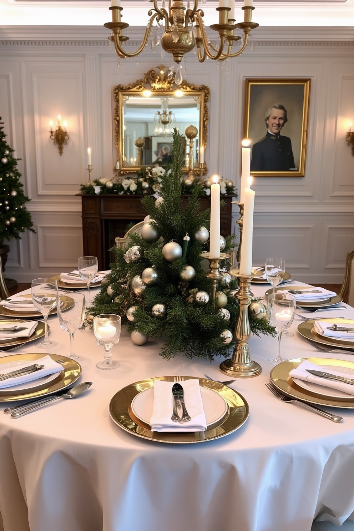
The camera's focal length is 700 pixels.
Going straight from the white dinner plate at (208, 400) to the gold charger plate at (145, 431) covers 19 cm.
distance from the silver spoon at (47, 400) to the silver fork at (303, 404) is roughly 60 cm
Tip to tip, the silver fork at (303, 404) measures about 20 cm.
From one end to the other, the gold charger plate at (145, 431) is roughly 31 cm.
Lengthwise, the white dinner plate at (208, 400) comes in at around 22 cm.
